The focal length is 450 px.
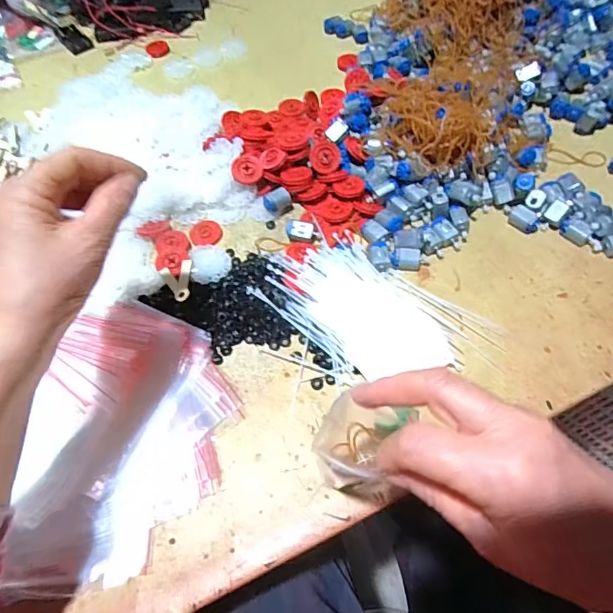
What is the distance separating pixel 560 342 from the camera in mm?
380

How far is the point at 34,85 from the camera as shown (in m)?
0.60

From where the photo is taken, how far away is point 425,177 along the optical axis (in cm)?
44.4

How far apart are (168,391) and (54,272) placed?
0.15 m

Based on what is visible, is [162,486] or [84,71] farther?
[84,71]

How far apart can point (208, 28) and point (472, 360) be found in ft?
1.99

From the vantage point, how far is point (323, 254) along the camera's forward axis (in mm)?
419

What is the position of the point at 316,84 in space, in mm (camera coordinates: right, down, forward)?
(14, -297, 598)

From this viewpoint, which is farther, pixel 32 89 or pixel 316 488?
pixel 32 89

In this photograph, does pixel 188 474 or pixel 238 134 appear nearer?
pixel 188 474

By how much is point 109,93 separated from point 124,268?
271 millimetres

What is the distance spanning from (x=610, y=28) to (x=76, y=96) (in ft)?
2.25

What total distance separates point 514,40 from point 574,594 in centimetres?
61.0

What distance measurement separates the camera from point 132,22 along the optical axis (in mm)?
642

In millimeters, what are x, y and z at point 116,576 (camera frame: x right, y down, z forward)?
(-130, 185, 306)

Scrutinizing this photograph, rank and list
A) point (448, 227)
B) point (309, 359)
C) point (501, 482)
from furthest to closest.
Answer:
point (448, 227) > point (309, 359) > point (501, 482)

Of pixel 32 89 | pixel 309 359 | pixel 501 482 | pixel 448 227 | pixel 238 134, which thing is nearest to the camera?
pixel 501 482

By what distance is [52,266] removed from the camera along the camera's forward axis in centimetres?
24.4

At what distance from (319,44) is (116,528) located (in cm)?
63.6

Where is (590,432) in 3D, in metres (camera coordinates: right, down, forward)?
(0.567, 0.251, 0.893)

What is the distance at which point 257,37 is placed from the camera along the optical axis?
649 mm

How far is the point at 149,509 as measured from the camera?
32.6 cm

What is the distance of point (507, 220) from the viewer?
0.45 meters
